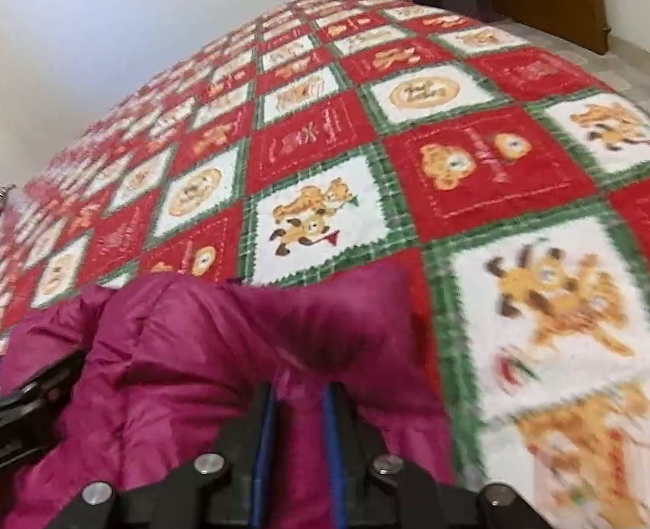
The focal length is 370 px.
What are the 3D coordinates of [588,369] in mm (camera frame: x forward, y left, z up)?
(96, -89, -32)

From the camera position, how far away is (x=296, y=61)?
41.5cm

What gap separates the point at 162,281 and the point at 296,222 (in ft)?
0.266

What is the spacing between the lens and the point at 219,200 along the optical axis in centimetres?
25.7

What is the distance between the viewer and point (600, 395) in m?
0.089

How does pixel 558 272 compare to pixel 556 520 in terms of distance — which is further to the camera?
pixel 558 272

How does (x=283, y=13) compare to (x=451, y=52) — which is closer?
(x=451, y=52)

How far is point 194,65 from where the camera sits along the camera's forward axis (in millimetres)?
773

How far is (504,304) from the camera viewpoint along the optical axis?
0.125 metres

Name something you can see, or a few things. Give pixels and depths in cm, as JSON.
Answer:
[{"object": "jacket", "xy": [201, 348], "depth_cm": 12.2}]

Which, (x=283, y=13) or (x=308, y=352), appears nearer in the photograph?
(x=308, y=352)

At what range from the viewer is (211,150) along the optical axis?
325mm

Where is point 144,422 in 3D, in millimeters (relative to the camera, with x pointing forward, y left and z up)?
(108, 62, -54)

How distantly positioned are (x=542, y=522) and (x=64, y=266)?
0.427m

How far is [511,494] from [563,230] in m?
0.114

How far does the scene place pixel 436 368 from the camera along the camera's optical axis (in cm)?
12.0

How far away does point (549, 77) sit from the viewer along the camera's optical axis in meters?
0.209

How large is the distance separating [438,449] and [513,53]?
309 millimetres
